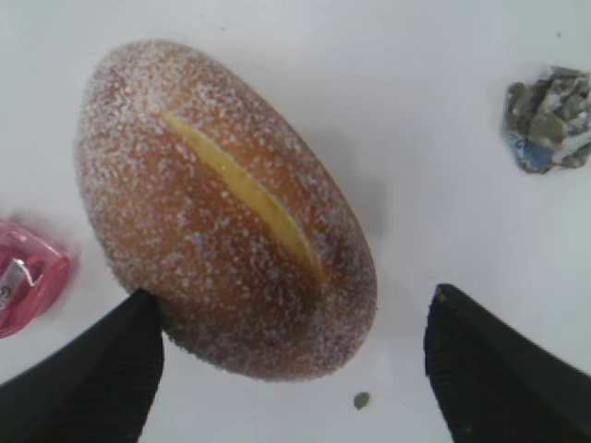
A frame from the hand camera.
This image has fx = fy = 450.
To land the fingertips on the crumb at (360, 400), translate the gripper 0.027 m to the right, 0.072 m down and 0.031 m forward.
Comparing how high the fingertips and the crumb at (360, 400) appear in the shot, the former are higher.
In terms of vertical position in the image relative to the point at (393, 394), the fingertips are further up.
